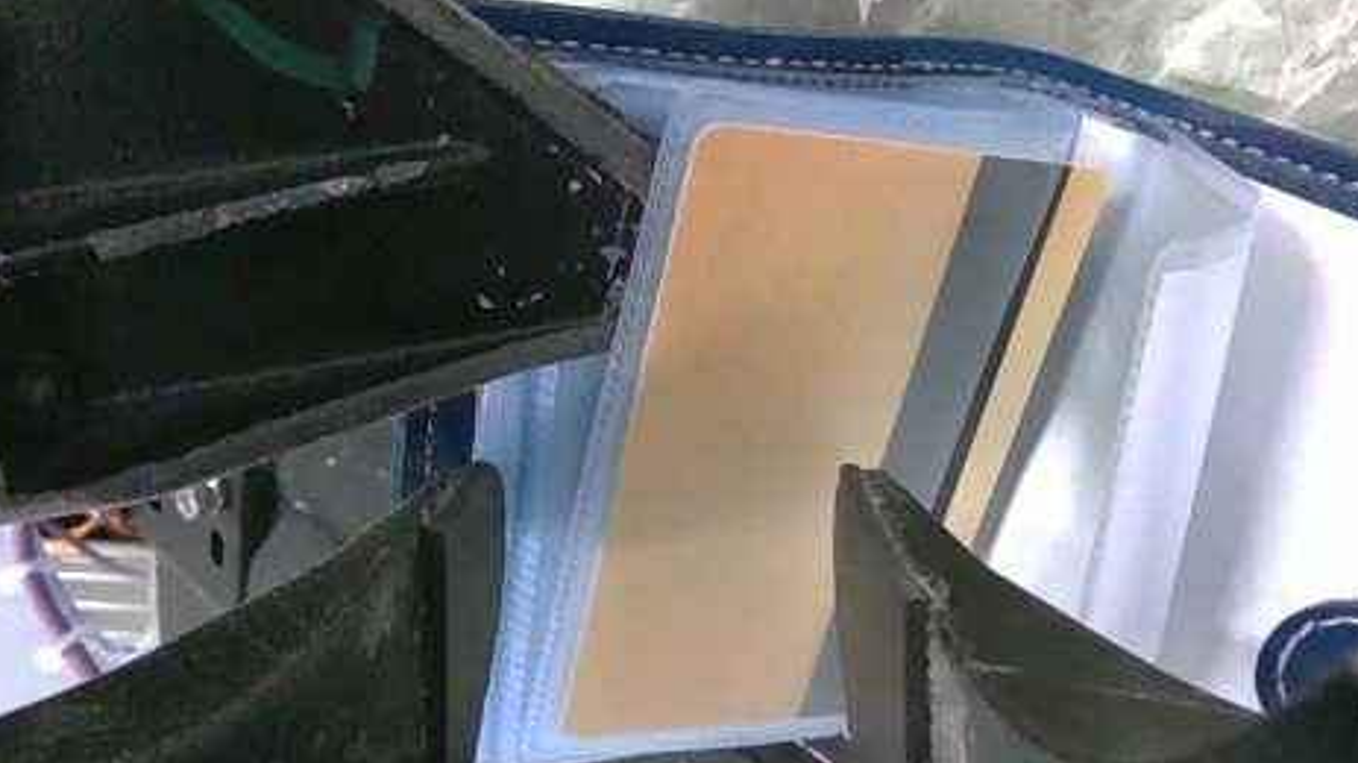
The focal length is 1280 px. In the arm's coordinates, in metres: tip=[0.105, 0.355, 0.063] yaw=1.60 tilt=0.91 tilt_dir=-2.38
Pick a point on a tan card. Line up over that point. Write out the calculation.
Tan card: pixel (772, 324)
Spot straight below the gripper: (669, 502)
Offset right in the picture ≈ 0.009 m
Offset up in the picture ≈ 0.022 m
Picture right, in the arm's axes = (cos(yaw), sin(yaw)) = (cos(1.60), sin(1.60)) = (-0.029, 1.000)
Picture up, in the arm's axes = (-sin(yaw), cos(yaw)) = (-1.000, -0.029)
Move = offset right · picture right + offset up · picture up = 0.009 · (-0.029, 1.000) + 0.022 · (-1.000, -0.029) = (-0.022, 0.008) m
Target = tip + move = (0.105, 0.355) + (-0.022, 0.008) = (0.083, 0.363) m
Distance to move = √((-0.022)² + 0.008²) = 0.023 m
Already lined up (within 0.02 m)? 0.023 ≥ 0.02, so no
